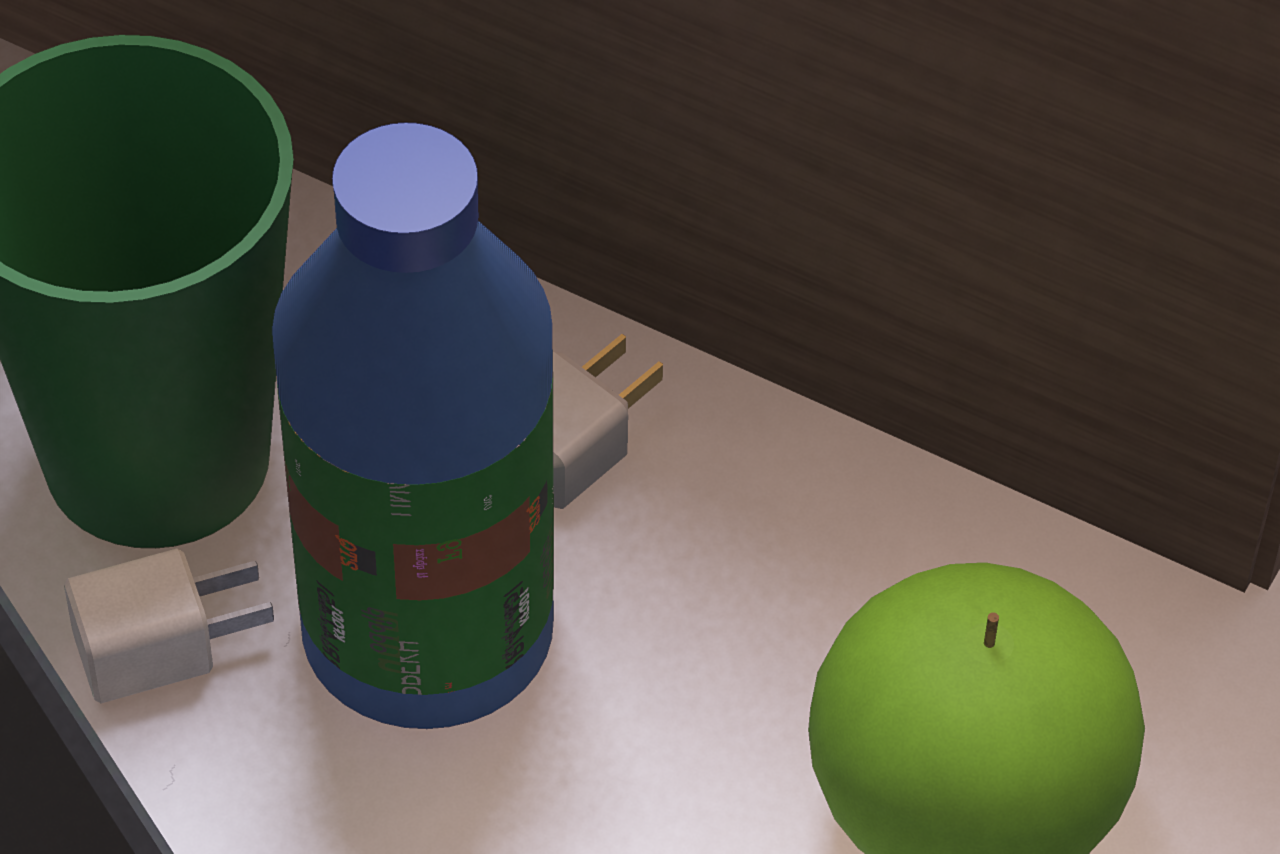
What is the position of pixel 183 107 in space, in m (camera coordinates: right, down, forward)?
(-0.107, -0.075, 0.904)

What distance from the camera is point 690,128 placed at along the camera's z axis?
3.011 feet

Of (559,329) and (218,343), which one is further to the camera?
(559,329)

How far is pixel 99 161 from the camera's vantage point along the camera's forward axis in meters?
0.917

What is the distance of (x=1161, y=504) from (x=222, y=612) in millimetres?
229

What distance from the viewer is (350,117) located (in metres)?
0.986

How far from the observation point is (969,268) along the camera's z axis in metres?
0.902

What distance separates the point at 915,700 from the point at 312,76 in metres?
0.251

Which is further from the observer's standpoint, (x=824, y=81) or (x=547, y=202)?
(x=547, y=202)

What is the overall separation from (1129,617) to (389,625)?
185mm

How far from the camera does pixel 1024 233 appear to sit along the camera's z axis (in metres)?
0.883

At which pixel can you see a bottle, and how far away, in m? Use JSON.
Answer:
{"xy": [418, 441], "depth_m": 0.821}

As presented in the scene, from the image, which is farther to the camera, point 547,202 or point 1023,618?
point 547,202

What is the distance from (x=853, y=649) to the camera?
2.812 feet

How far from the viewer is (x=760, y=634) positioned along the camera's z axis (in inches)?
36.58

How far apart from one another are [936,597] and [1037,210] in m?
0.093

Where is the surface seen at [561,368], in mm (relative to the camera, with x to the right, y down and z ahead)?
(-19, -14, 950)

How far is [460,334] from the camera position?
0.813 m
